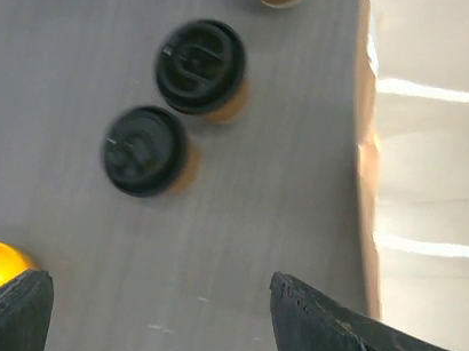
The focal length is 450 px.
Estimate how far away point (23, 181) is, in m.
0.595
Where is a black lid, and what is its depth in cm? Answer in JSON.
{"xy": [200, 60], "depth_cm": 40.7}
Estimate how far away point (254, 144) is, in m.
0.491
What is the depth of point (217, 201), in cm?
50.2
